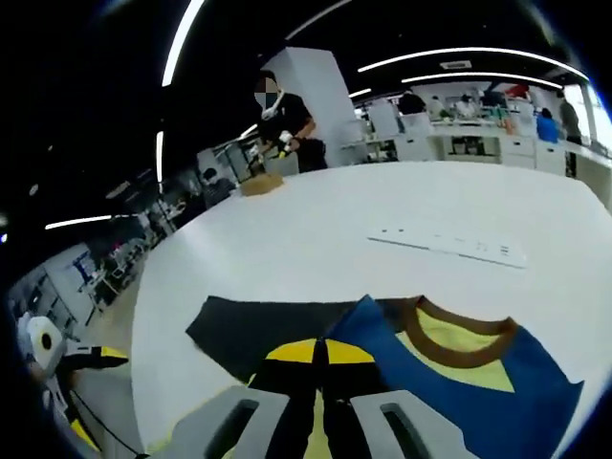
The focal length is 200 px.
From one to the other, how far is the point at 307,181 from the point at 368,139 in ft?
5.44

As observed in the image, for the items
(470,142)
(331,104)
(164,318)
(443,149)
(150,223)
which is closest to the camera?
(164,318)

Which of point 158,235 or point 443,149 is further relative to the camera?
point 158,235

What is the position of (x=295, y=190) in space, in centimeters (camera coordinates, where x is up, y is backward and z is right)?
(25.6, -93.7, -9.9)

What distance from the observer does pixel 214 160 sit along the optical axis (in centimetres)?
433.4

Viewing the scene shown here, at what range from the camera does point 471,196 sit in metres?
0.38

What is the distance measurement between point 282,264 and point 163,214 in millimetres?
5128

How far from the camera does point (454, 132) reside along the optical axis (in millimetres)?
1587

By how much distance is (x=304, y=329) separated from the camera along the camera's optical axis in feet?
0.80

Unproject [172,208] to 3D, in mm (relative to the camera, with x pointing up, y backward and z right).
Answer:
(863, -3937, -3440)

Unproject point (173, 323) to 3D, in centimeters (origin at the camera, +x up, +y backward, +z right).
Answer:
(-17.3, -34.1, -31.3)

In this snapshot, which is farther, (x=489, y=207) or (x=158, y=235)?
(x=158, y=235)

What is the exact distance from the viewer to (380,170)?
79.4 centimetres

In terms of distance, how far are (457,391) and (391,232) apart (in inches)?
12.07

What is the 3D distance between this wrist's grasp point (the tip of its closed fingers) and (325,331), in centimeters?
11.7

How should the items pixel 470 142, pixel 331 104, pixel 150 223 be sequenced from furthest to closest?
pixel 150 223 → pixel 470 142 → pixel 331 104

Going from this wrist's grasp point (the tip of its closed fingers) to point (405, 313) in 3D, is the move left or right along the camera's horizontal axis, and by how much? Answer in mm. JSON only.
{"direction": "right", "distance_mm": 95}

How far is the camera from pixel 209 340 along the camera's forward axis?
266mm

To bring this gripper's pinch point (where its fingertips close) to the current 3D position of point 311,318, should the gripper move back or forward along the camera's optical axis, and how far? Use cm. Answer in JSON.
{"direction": "forward", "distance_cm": 13.1}

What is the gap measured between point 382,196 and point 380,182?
5.54 inches

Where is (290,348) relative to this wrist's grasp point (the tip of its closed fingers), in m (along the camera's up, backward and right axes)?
(0.004, 0.037, -0.024)

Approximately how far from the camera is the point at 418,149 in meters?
1.79

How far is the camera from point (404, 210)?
43.0 centimetres

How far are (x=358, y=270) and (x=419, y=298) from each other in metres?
0.12

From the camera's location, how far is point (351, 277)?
1.015 feet

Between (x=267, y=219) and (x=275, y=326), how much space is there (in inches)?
19.53
